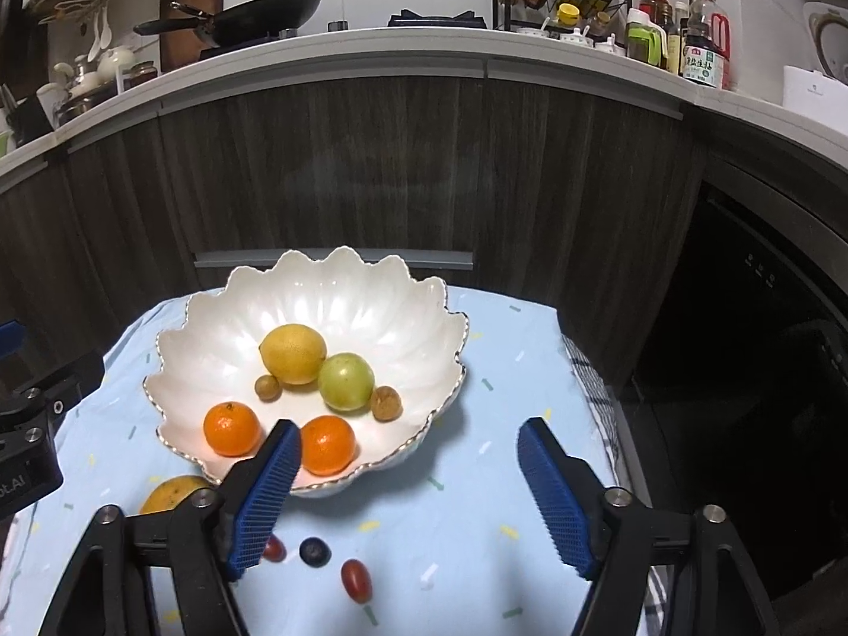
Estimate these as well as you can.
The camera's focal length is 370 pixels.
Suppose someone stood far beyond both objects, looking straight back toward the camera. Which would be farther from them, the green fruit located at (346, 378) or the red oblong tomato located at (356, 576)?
the red oblong tomato

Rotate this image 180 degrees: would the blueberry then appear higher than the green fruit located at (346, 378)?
yes

